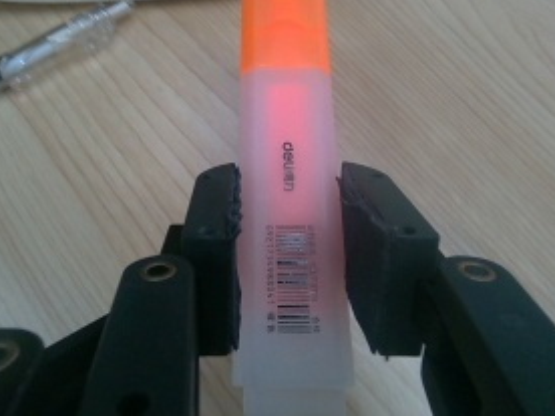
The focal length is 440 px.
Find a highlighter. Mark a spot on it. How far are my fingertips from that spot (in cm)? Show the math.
Where the fingertips would meet: pixel (285, 199), depth ≈ 11.2 cm
Highlighter: pixel (294, 352), depth ≈ 7.7 cm
Ahead = object depth - fingertip depth = 7.7 - 11.2 = -3.5 cm
Right of the fingertips ≈ -0.1 cm
Down from the fingertips ≈ 2.5 cm
Distance = sqrt(ahead^2 + right^2 + down^2) = sqrt((-3.5)^2 + (-0.1)^2 + 2.5^2) = 4.3 cm
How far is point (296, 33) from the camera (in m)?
0.097
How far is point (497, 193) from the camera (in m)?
0.146
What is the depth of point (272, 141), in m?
0.088
